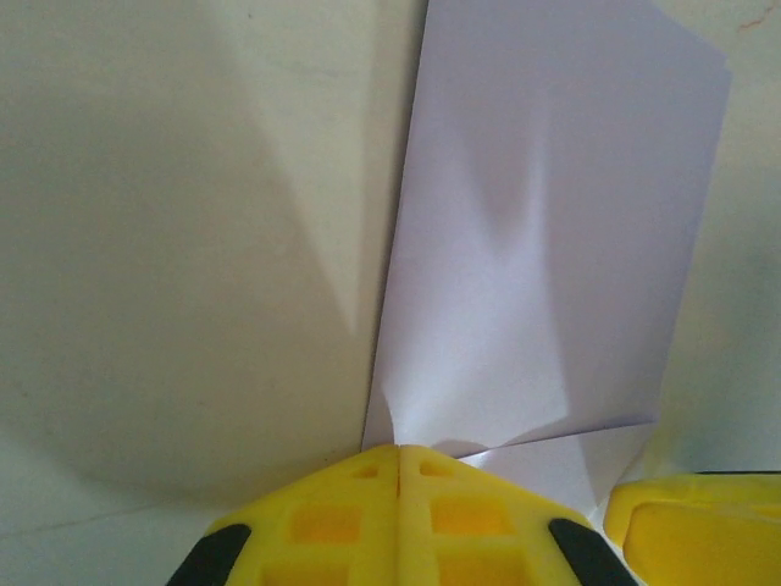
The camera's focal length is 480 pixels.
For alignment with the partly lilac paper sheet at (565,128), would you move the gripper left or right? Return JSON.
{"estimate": "right"}
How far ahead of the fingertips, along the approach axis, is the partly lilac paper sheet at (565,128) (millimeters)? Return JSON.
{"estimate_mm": 36}
